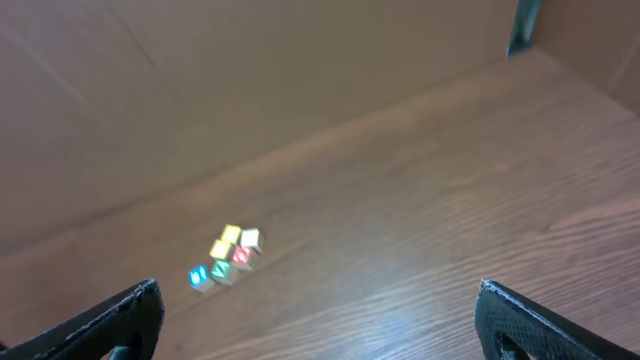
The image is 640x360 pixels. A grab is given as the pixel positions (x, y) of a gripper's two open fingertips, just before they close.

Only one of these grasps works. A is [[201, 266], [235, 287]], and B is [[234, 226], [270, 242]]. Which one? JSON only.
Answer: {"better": "A", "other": "slips"}

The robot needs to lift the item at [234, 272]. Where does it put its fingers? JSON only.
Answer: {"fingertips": [[211, 260], [241, 276]]}

